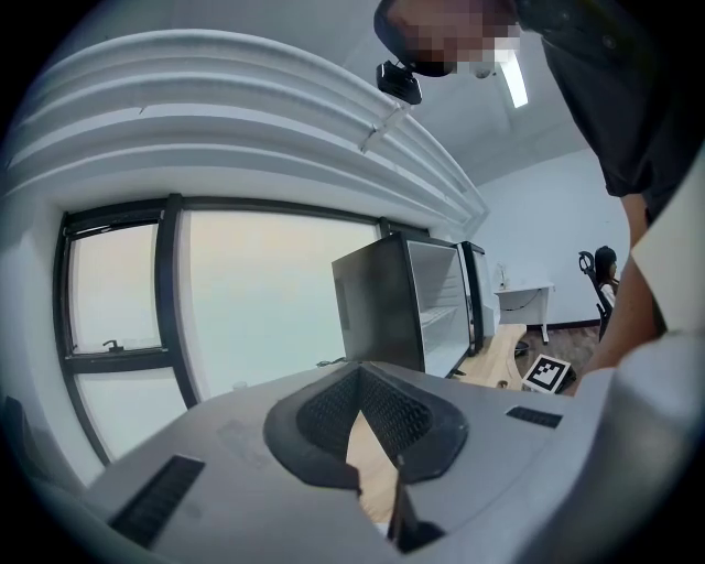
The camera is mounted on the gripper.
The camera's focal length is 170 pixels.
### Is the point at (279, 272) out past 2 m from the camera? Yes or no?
No

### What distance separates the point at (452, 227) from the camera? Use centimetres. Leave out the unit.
212.4

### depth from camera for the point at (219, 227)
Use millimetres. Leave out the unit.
819

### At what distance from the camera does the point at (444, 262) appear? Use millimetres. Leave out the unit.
666

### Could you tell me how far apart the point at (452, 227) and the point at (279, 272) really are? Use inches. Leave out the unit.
90.4

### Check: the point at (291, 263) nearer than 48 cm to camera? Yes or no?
No

